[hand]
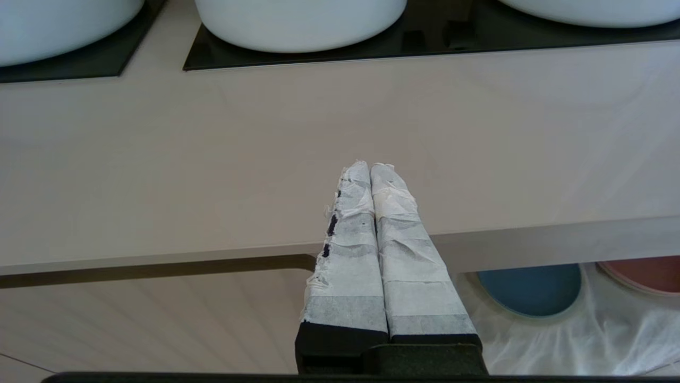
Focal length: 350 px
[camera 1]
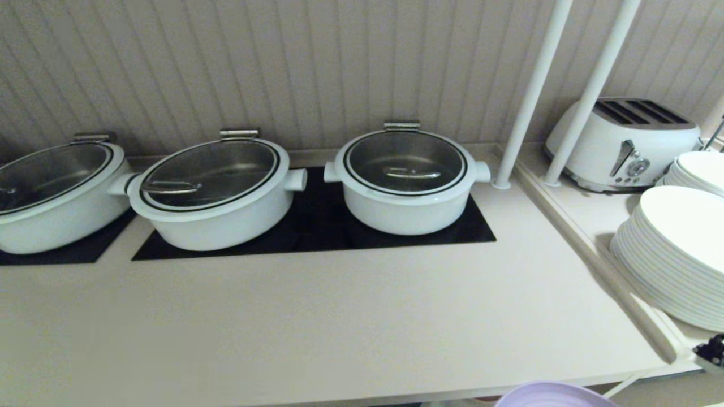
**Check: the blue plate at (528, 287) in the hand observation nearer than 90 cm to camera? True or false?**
True

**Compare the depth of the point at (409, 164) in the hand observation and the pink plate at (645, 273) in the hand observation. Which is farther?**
The pink plate at (645, 273) in the hand observation

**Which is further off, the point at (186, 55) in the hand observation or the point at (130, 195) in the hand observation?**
The point at (186, 55) in the hand observation

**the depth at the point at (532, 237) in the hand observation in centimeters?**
Approximately 29 cm

